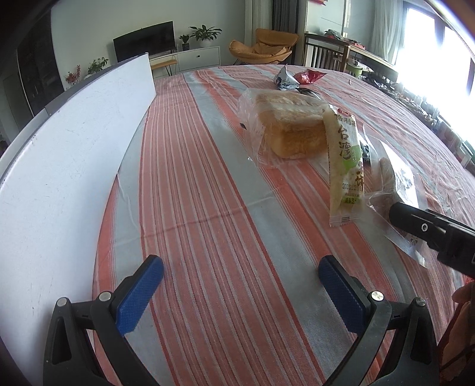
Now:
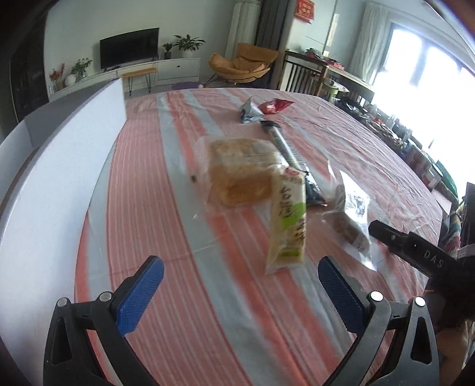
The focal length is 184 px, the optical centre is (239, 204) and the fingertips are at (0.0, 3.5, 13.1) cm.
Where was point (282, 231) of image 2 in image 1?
[343, 174]
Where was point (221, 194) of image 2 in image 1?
[274, 143]
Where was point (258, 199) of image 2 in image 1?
[313, 151]
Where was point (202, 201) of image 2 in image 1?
[252, 152]
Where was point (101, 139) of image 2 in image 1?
[129, 112]
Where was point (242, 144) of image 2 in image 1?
[290, 96]
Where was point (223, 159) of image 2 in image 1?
[274, 105]
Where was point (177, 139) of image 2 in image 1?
[214, 104]
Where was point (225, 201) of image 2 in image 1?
[279, 151]
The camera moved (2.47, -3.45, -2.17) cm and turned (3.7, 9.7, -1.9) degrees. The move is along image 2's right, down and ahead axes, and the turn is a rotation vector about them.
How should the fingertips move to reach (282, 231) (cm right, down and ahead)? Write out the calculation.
Match in image 1: (343, 174)
Lens distortion: too large to triangulate
Depth ≈ 15.0 cm
Right of the camera = (x - centre x) * depth / focal length = (282 - 239) * 15.0 / 184 = 3.5 cm
Down from the camera = (y - centre y) * depth / focal length = (231 - 204) * 15.0 / 184 = 2.2 cm
From the fingertips = (right, down, depth) - fingertips = (3.5, 2.2, 15.0) - (0.0, 3.5, 13.1) = (3.5, -1.3, 1.9) cm
Is that point where the fingertips would close? no
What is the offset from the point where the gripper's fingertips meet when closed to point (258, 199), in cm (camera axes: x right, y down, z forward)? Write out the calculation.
Match in image 1: (313, 151)
Lens distortion: too large to triangulate
Depth ≈ 19.9 cm
Right of the camera = (x - centre x) * depth / focal length = (258 - 239) * 19.9 / 184 = 2.1 cm
Down from the camera = (y - centre y) * depth / focal length = (199 - 204) * 19.9 / 184 = -0.5 cm
From the fingertips = (right, down, depth) - fingertips = (2.1, -0.5, 19.9) - (0.0, 3.5, 13.1) = (2.1, -4.0, 6.8) cm
Is that point where the fingertips would close? no
